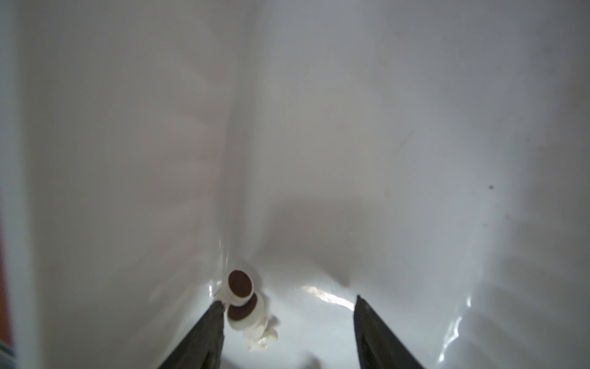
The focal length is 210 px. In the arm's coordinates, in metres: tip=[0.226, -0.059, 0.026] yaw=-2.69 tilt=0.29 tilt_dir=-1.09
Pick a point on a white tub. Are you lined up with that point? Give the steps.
White tub: pixel (347, 148)
Where the gripper would land: (288, 287)
Offset right in the image ≈ 0.028 m
Offset up in the image ≈ 0.069 m
Image right, in the arm's axes = (cos(yaw), sin(yaw)) = (cos(-2.69), sin(-2.69)) = (-0.900, -0.436)
Image up, in the arm's axes = (-sin(yaw), cos(yaw)) = (0.436, -0.900)
Move = offset right * image right + offset up * image up = 0.028 * (-0.900, -0.436) + 0.069 * (0.436, -0.900) = (0.005, -0.074) m
Target = tip + move = (0.226, -0.059) + (0.005, -0.074) = (0.231, -0.133) m
Length of the move = sqrt(0.005^2 + (-0.074)^2) = 0.074 m
Lined up (within 0.02 m)? 0.074 >= 0.02, so no
